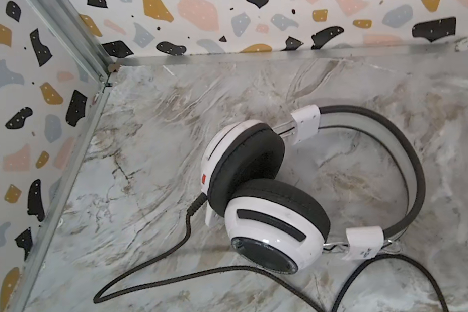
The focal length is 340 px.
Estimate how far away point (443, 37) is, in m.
0.485
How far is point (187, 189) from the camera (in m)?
0.421
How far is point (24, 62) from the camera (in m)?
0.461
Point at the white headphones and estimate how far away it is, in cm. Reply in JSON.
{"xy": [277, 223], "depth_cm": 28.5}
